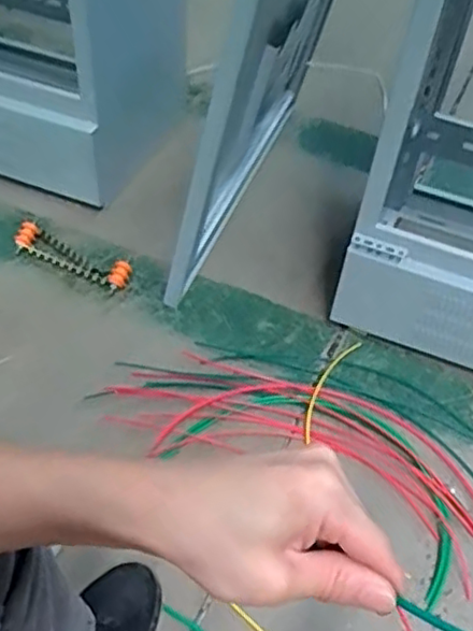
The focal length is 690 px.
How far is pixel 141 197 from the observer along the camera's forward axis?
4.349 feet

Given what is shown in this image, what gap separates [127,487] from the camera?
301mm

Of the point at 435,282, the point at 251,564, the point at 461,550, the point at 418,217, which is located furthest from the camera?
the point at 418,217

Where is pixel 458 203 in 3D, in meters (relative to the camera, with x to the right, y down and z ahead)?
(0.455, -0.227, 1.415)

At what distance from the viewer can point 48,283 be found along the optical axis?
1191mm

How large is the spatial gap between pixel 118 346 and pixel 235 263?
2.141 ft

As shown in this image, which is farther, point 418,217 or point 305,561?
point 418,217

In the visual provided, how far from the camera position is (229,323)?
1153mm

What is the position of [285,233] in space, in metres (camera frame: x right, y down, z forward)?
(0.121, -0.198, 1.700)

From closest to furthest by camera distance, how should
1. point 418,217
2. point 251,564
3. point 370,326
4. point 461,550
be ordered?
point 251,564 → point 461,550 → point 370,326 → point 418,217

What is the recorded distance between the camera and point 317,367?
1100 mm

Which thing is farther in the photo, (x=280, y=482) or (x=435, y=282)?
(x=435, y=282)

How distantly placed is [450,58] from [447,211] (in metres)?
0.412

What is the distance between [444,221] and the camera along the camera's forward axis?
1411mm

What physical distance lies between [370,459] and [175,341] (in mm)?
359

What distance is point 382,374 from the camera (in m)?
1.104

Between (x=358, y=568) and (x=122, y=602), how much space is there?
1.772ft

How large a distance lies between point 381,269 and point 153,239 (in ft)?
1.622

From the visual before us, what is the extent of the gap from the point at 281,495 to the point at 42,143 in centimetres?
106.0

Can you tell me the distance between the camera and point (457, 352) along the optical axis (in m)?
1.110

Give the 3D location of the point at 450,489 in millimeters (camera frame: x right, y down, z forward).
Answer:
(311, 252, 972)

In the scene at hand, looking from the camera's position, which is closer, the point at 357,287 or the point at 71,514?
the point at 71,514

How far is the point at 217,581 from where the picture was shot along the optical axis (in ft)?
0.943
